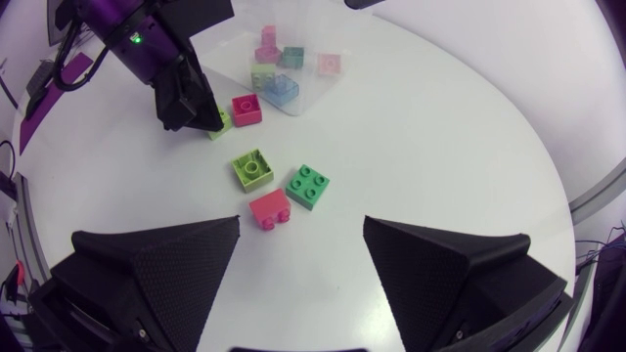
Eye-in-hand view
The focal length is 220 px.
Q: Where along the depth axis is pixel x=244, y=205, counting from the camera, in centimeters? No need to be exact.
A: 21
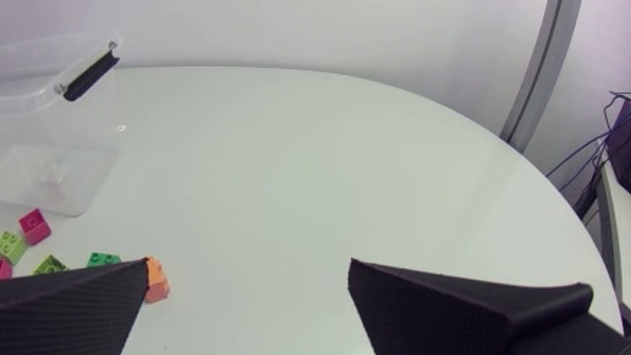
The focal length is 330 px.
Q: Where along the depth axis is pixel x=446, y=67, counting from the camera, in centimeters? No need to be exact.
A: 77
